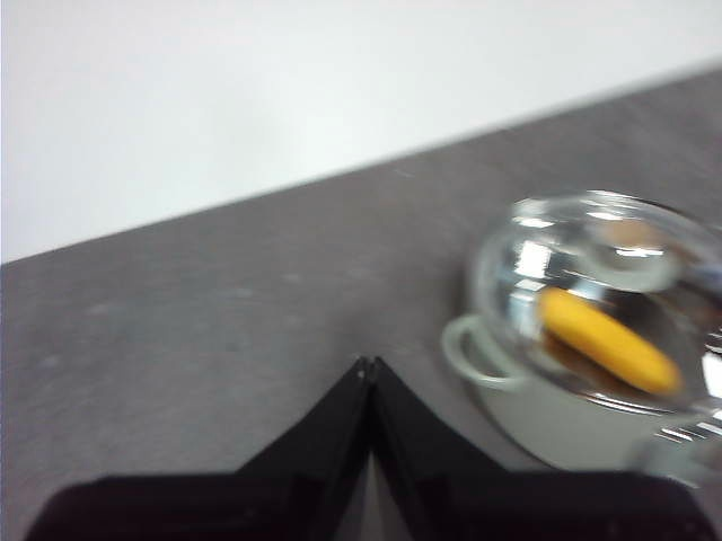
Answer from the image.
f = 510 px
Input: depth from camera for the point at <430, 275>
Roughly is fine. Tell me briefly.
Output: The point at <430, 275> is at a depth of 66 cm.
Input: From this vantage point, how far off is the point at <544, 88>? Roughly is fine. Use a full sentence.
Output: Relative to the camera, the point at <544, 88> sits at a depth of 85 cm.
Input: Which object lies further away from the lens, the point at <36, 151> or the point at <696, 62>? Use a full sentence.
Output: Out of the point at <36, 151> and the point at <696, 62>, the one further from the camera is the point at <696, 62>.
Input: Work out whether the point at <558, 47> or the point at <553, 246> is the more distant one. Use a full sentence.
Output: Comparing the point at <558, 47> with the point at <553, 246>, the object at greater depth is the point at <558, 47>.
Input: Camera distance of the point at <579, 169>? Roughly is fine. Use a full sentence.
Output: From where the picture was taken, the point at <579, 169> is about 77 cm away.
Input: Can you estimate how far the point at <553, 246> is from the point at <544, 88>? Roughly is fine. Use a full sentence.
Output: distance from the point at <544, 88> to the point at <553, 246> is roughly 44 cm
Input: Measure the straight-line distance from the point at <696, 62> to the point at <430, 275>. Roughly is fine. Use a full sentence.
Output: Between the point at <696, 62> and the point at <430, 275>, the distance is 68 cm.
